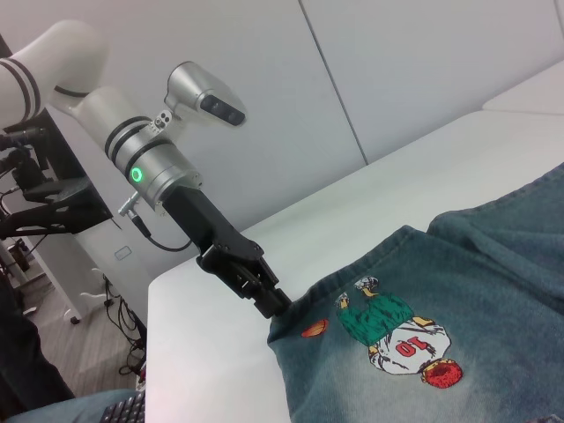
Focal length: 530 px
Estimate the distance from the camera to the shorts at x=457, y=290. Roughly is fine. Tell me briefly.
Estimated at 438 millimeters.
Estimate the distance from the camera to pixel x=36, y=305. Roughly is fine. Tell me briefly.
Estimated at 2973 millimeters.
Estimate the distance from the camera to pixel x=396, y=66. Roughly is fine. Tell me briefly.
Estimated at 842 millimeters.
Estimate the distance from the camera to pixel x=192, y=255. Roughly is fine. Tell me briefly.
Estimated at 851 millimeters.
